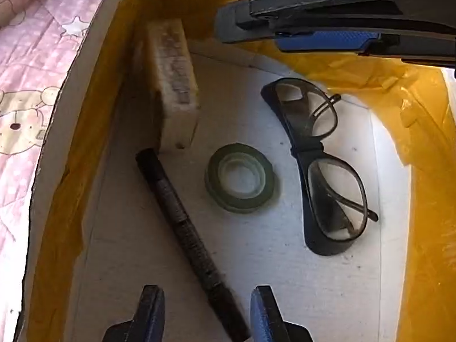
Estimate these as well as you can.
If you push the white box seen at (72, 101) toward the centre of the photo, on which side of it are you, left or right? Left.
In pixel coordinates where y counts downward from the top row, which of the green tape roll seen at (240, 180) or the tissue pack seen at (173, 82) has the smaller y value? The tissue pack.
